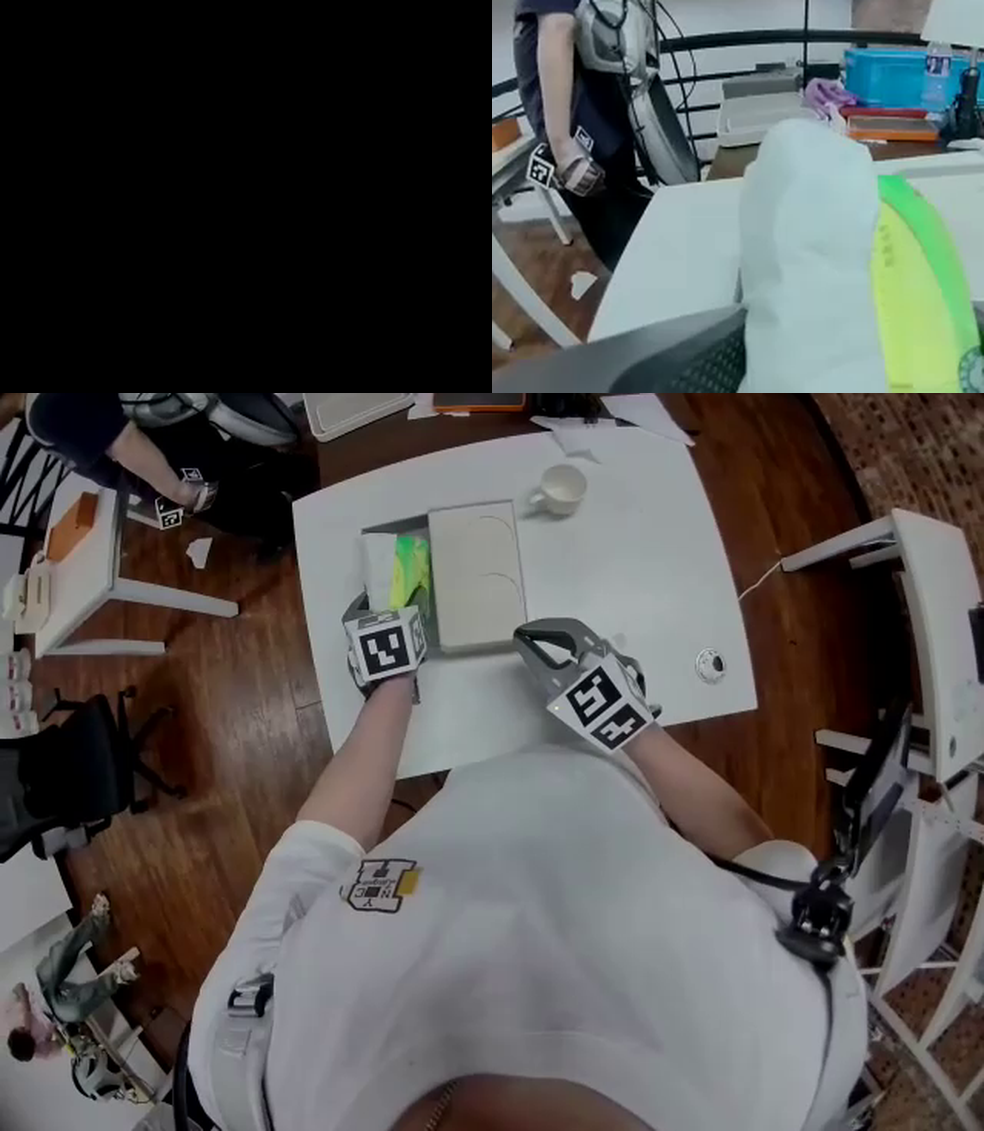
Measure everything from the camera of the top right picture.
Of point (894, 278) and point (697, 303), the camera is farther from point (697, 303).
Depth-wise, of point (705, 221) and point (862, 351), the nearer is point (862, 351).
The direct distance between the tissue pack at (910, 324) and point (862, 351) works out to 18 mm.
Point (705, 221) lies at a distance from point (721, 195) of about 53 mm.
